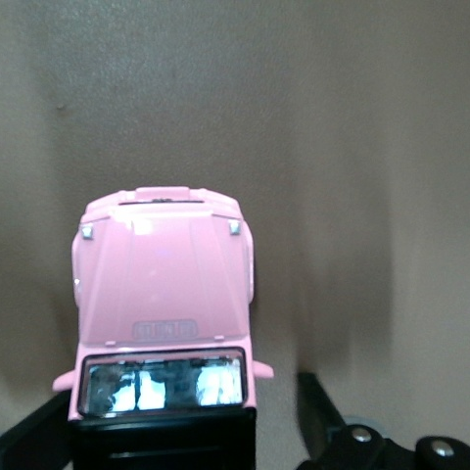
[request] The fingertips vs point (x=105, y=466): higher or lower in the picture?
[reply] higher
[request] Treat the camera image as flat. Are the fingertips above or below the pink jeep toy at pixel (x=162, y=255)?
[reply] below
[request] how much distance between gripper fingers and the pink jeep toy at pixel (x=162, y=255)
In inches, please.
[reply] about 3.3 in
